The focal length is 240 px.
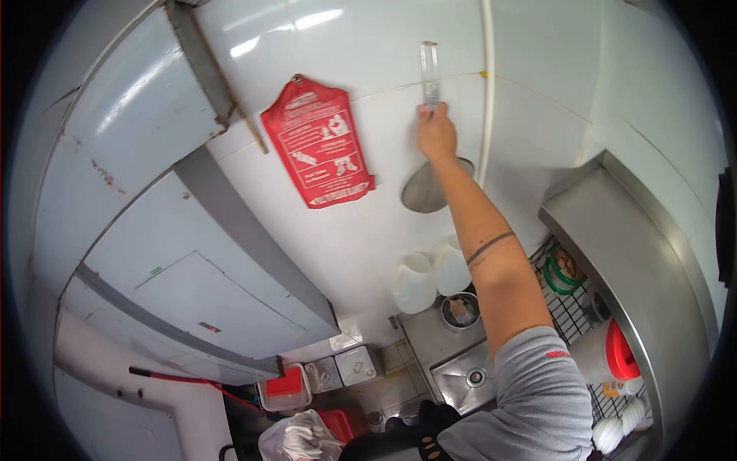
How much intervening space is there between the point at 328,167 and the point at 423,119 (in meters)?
0.210

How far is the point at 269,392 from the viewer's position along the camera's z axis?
1.241 m

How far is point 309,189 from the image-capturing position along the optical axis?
473 millimetres

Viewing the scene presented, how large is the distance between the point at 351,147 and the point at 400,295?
0.608 m

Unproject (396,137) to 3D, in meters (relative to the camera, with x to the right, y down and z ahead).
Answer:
(0.050, -0.194, 0.481)

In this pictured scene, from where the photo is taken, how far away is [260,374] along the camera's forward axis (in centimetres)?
96.8

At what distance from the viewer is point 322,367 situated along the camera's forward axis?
1.406 metres

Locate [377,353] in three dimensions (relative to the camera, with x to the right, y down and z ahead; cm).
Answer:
(3.4, 102.3, 173.7)

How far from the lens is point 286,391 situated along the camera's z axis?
49.08 inches

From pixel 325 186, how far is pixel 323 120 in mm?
144

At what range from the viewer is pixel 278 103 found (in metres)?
0.335

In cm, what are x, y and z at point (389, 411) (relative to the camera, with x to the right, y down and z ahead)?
(12.5, 139.6, 140.1)

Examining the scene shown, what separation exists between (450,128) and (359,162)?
7.66 inches

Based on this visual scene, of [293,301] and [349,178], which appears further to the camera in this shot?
[293,301]

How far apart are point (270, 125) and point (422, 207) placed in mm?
427

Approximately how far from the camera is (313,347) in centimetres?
144.4

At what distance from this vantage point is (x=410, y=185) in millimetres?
571

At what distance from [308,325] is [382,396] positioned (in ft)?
4.427

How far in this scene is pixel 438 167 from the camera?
401 mm
